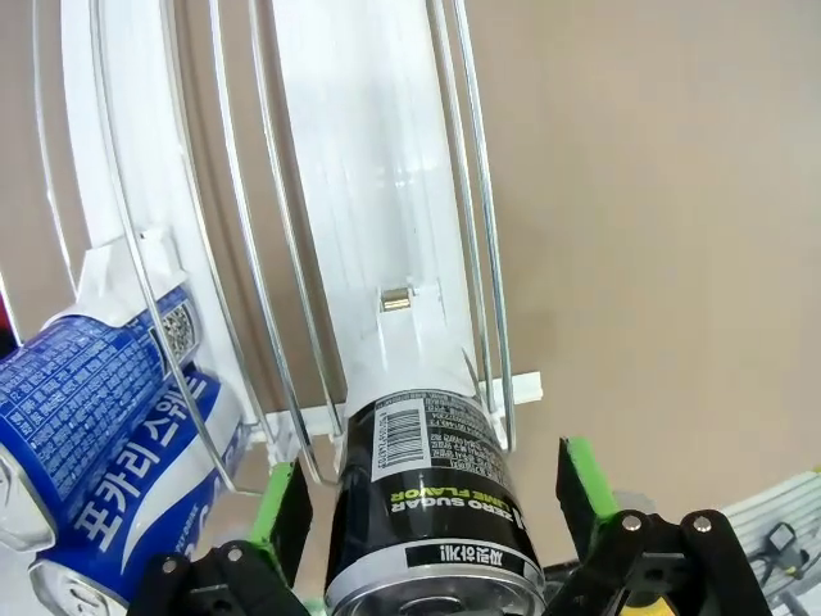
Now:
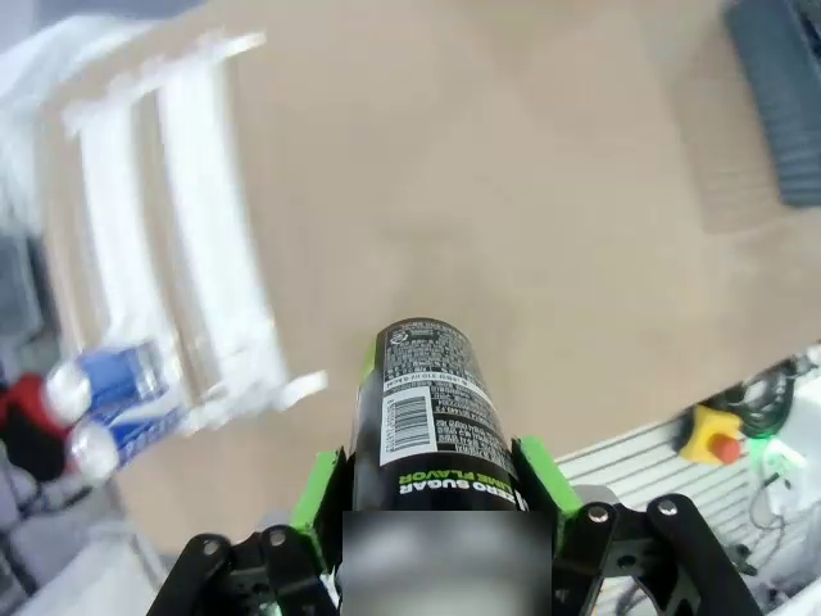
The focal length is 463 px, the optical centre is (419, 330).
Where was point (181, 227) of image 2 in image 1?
[279, 33]
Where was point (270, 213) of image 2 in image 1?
[500, 42]
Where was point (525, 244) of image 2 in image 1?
out of view
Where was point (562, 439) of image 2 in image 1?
[780, 473]
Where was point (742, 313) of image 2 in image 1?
out of view
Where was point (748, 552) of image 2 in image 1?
[807, 558]
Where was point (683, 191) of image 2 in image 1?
out of view
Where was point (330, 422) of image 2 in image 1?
[528, 454]
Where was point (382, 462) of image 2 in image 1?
on the gripper
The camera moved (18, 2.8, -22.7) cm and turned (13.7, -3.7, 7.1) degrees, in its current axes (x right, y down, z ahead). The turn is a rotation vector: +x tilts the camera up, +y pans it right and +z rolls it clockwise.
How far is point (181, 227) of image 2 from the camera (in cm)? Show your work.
Match in image 1: (279, 33)
Lens distortion: too large to triangulate
Depth: about 42.1 cm
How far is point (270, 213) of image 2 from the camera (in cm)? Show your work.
Match in image 1: (500, 42)
Lens distortion: too large to triangulate
Depth: about 42.6 cm
